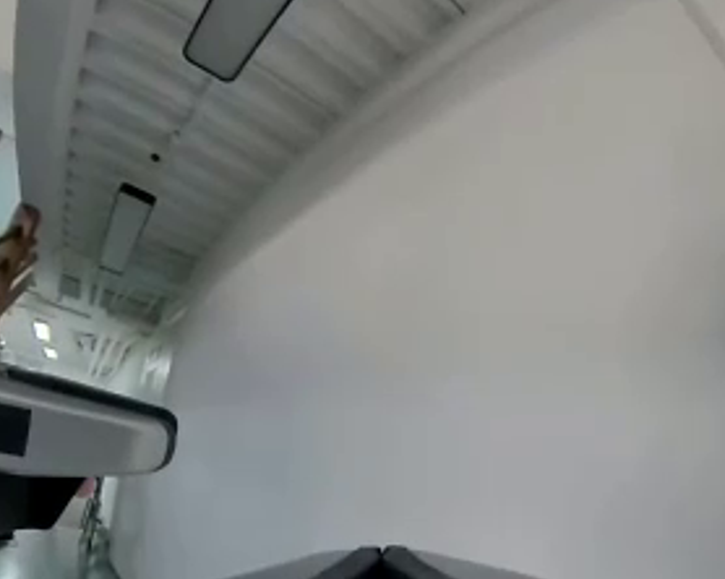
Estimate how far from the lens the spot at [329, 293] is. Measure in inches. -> The depth is 45.3 in.
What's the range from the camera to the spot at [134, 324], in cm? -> It's roughly 383.4 cm from the lens.
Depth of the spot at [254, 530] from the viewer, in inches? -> About 39.7 in.
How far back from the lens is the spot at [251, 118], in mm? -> Its depth is about 1770 mm.
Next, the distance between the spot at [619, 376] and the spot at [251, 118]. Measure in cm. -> It's about 180.3 cm.
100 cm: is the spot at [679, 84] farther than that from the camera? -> no
